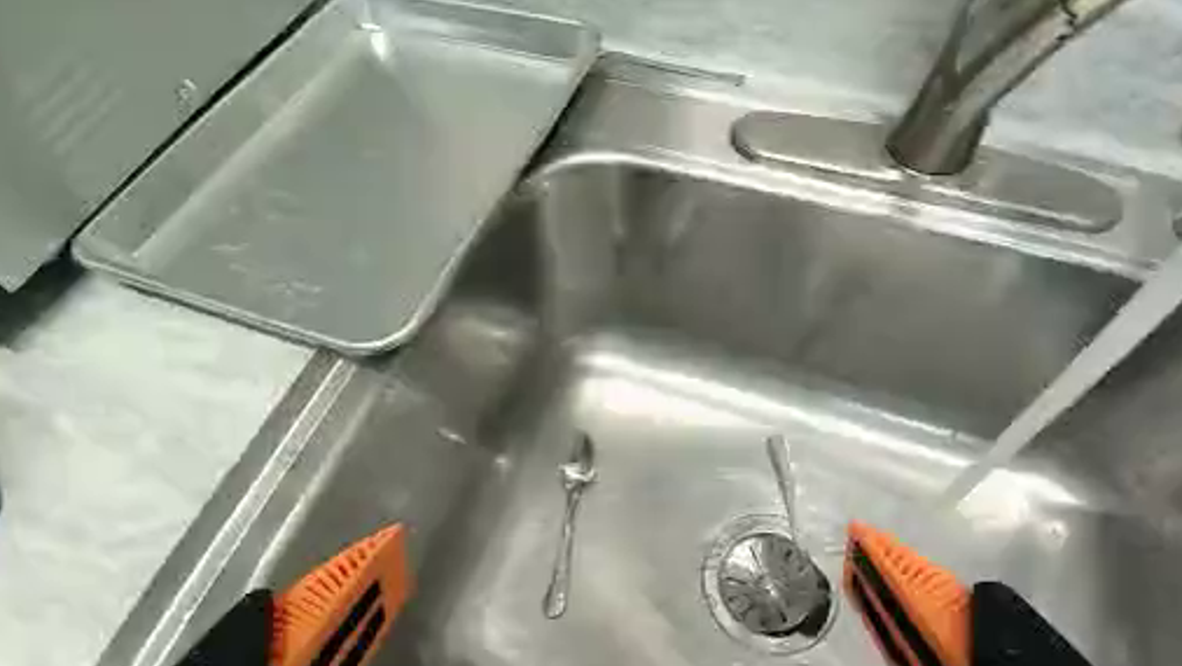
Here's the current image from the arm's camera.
**Question:** Hey, could you tell me where the drain sits relative to the gripper camera? Give me x, y, z in mm, with the axes defined as x right, y down, z forward.
**Answer:** (125, 157, 470)

